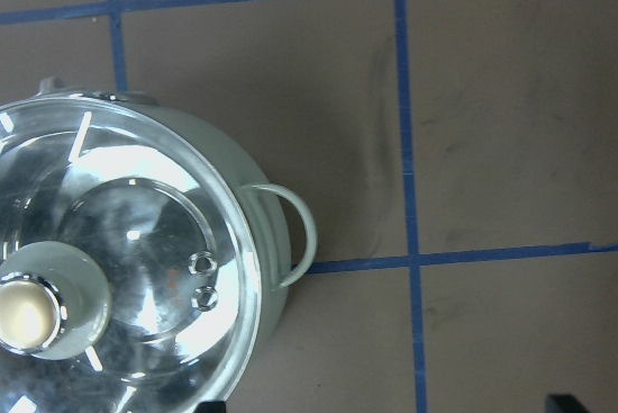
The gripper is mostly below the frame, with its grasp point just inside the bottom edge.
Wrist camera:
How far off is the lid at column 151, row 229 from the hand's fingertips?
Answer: Roughly 11.2 in.
